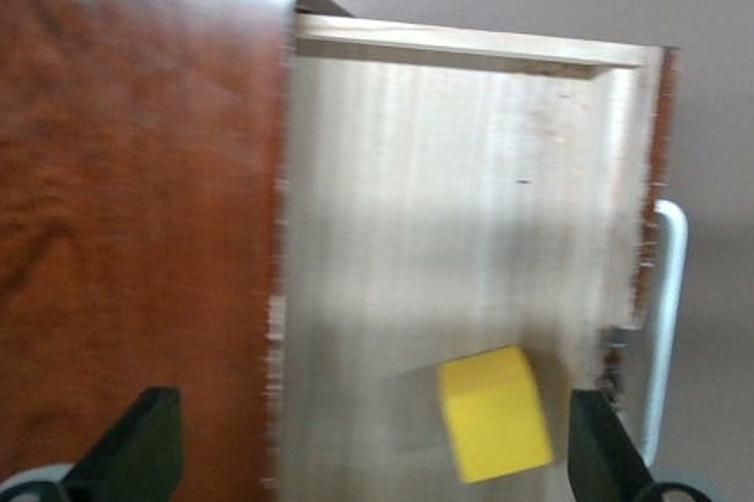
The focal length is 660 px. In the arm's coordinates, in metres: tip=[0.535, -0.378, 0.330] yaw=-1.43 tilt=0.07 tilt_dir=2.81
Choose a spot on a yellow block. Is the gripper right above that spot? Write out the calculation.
Yellow block: at (494, 419)
Spot straight below the gripper: (413, 205)
Offset right in the picture ≈ 0.043 m
Offset up in the picture ≈ -0.104 m
Picture right, in the arm's axes = (cos(yaw), sin(yaw)) = (cos(-1.43), sin(-1.43)) = (0.140, -0.990)
Picture up, in the arm's axes = (-sin(yaw), cos(yaw)) = (0.990, 0.140)
Move = offset right × picture right + offset up × picture up = 0.043 × (0.140, -0.990) + (-0.104) × (0.990, 0.140) = (-0.097, -0.057) m
Target = tip + move = (0.535, -0.378) + (-0.097, -0.057) = (0.438, -0.435) m
Length of the move = √((-0.097)² + (-0.057)²) = 0.113 m
Lined up (within 0.02 m)? 0.113 ≥ 0.02, so no
